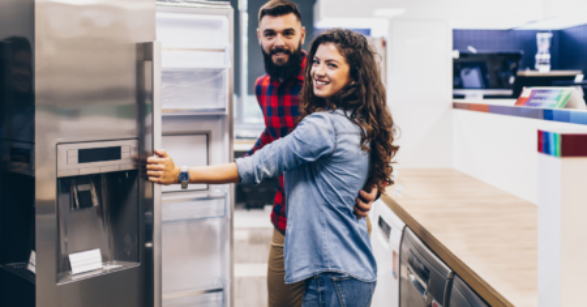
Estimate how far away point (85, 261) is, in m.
1.397
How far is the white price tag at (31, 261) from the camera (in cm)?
135.2
